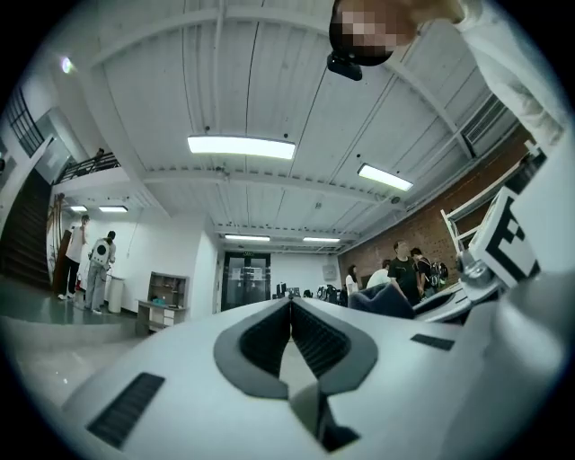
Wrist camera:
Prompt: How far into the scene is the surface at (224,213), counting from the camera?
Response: The surface at (224,213) sits about 10.4 feet away.

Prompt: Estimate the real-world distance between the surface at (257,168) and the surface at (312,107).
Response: I get 3.9 feet.

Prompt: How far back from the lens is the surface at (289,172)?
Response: It's roughly 7.1 feet from the lens.

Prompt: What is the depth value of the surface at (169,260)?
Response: The camera is 7.6 feet from the surface at (169,260).

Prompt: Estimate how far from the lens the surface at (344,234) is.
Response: That's 14.9 feet.

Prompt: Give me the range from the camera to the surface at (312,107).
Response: The surface at (312,107) sits about 4.1 feet away.

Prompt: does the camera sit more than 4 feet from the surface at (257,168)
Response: yes

